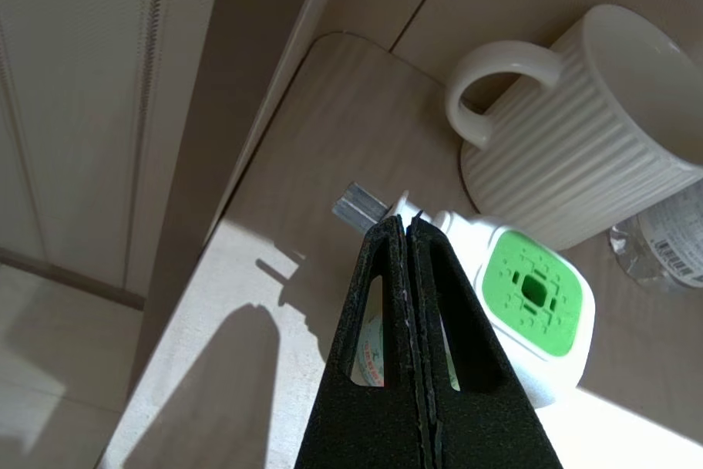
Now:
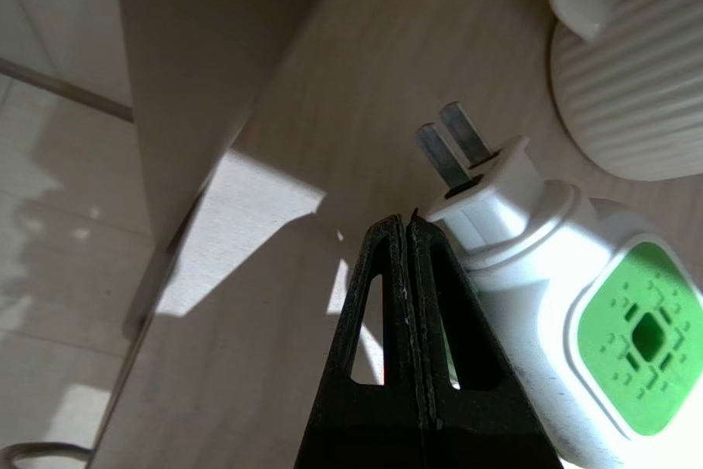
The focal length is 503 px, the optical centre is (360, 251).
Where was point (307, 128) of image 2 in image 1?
[283, 206]
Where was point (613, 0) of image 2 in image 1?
[493, 120]
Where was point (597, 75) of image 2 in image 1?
[492, 170]
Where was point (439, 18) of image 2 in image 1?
[377, 141]
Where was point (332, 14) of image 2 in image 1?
[300, 135]
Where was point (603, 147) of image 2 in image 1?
[509, 223]
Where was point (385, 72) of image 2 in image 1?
[339, 173]
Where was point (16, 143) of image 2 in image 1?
out of view
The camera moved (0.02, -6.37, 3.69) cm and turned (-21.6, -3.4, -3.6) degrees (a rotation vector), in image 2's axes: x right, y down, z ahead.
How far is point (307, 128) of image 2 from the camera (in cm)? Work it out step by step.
Same point in image 1: (283, 206)
Lens distortion: small
With the camera's turn undone = (283, 206) rotated by (21.6, 3.4, 3.6) degrees = (316, -5)
Disparity in y = -5 − 128 = -133 px
Pixels from centre = -5 − 251 = -256 px
Depth = (focal length × move down − pixels from centre × move ahead) ÷ disparity = (503 × (-6.37) − (-256) × 3.69) ÷ (-133) = (-3204.11 − (-944.64)) ÷ (-133) = -2259.47 ÷ (-133) = 17.0 cm
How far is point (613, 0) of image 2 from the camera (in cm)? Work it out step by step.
Same point in image 1: (493, 120)
Lens distortion: small
With the camera's turn undone = (493, 120) rotated by (21.6, 3.4, 3.6) degrees = (572, -110)
Disparity in y = -110 − 0 = -110 px
Pixels from centre = -110 − 251 = -361 px
Depth = (focal length × move down − pixels from centre × move ahead) ÷ disparity = (503 × (-6.37) − (-361) × 3.69) ÷ (-110) = (-3204.11 − (-1332.09)) ÷ (-110) = -1872.02 ÷ (-110) = 17.0 cm
